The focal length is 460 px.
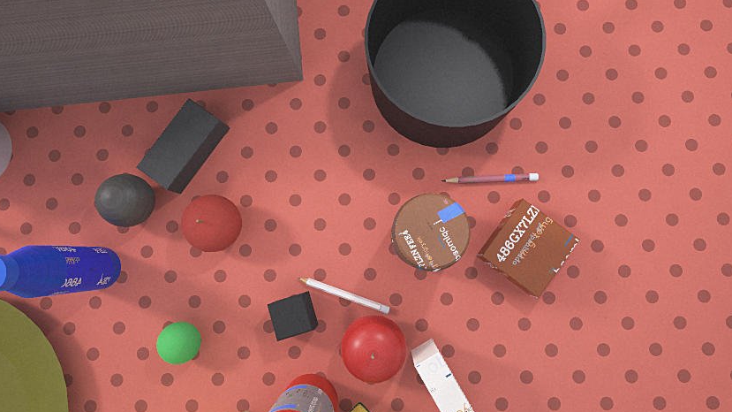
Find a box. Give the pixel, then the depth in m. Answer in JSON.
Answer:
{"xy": [528, 247], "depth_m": 0.471}

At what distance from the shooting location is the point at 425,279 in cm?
50.2

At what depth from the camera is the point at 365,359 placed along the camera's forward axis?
437mm

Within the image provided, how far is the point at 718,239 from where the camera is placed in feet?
1.616

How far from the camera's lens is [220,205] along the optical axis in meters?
0.472

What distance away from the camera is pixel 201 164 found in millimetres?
523

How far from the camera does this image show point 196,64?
0.465m

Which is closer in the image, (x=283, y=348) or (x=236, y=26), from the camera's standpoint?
(x=236, y=26)

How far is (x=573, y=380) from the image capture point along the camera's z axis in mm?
484

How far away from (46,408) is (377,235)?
394mm

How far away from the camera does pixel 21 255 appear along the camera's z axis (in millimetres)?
401

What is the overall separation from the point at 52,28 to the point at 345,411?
0.444 metres

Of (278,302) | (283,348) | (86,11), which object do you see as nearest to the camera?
(86,11)

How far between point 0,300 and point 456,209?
0.489 meters

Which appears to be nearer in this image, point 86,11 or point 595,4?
point 86,11

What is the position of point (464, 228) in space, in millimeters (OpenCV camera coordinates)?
(83, 19, 387)

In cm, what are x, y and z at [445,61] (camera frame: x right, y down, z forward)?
(9.0, -16.4, 52.3)

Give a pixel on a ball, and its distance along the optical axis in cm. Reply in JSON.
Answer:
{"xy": [178, 342], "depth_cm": 46.7}

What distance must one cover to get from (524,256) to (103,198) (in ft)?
1.414

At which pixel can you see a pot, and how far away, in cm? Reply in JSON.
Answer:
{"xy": [452, 57], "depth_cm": 52.3}
